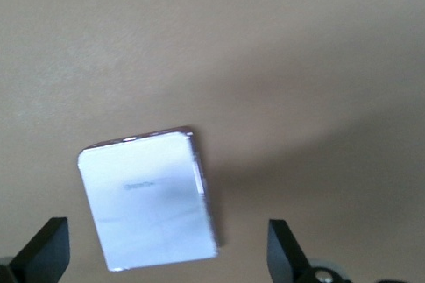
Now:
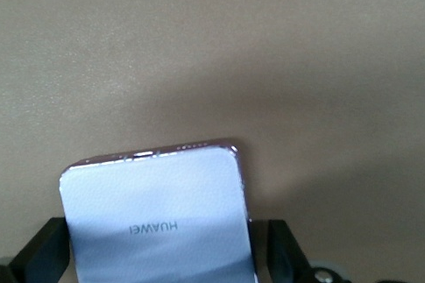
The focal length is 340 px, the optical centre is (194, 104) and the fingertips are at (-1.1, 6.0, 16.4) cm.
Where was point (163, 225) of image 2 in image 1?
[145, 183]
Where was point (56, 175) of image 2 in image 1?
[75, 156]
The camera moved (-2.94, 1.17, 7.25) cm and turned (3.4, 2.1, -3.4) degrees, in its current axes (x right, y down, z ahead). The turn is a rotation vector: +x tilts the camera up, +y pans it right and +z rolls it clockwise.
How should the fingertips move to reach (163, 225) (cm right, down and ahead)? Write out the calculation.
Same point in image 1: (145, 183)
Lens distortion: small
With the camera's turn undone = (145, 183) rotated by (-3.4, -2.1, 3.4) degrees = (126, 202)
Disparity in x = 126 - 163 = -37 px
Pixels from centre = 126 - 194 = -68 px
Depth = (focal length * move right - pixels from centre * move ahead) / disparity = (340 * (-2.94) - (-68) * 7.25) / (-37) = (-999.6 - (-493)) / (-37) = -506.6 / (-37) = 13.7 cm
Right of the camera = (x - centre x) * depth / focal length = (163 - 194) * 13.7 / 340 = -1.2 cm
Down from the camera = (y - centre y) * depth / focal length = (225 - 104) * 13.7 / 340 = 4.9 cm
Offset = (right, down, depth) - fingertips = (-1.2, 4.9, 13.7) - (-1.1, 6.0, 16.4) = (-0.1, -1.1, -2.7) cm
Would the fingertips close on that exact spot? maybe
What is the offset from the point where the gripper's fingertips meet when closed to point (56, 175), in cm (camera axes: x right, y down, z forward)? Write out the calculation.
Same point in image 1: (75, 156)
Lens distortion: small
With the camera's turn undone = (75, 156) rotated by (-3.4, -2.1, 3.4) degrees = (56, 170)
Disparity in y = 170 - 175 = -5 px, too small to triangulate
Estimated depth ~ 15.6 cm
Right of the camera = (x - centre x) * depth / focal length = (56 - 194) * 15.6 / 340 = -6.3 cm
Down from the camera = (y - centre y) * depth / focal length = (175 - 104) * 15.6 / 340 = 3.3 cm
Offset = (right, down, depth) - fingertips = (-6.3, 3.3, 15.6) - (-1.1, 6.0, 16.4) = (-5.2, -2.7, -0.8) cm
Would the fingertips close on that exact spot? no
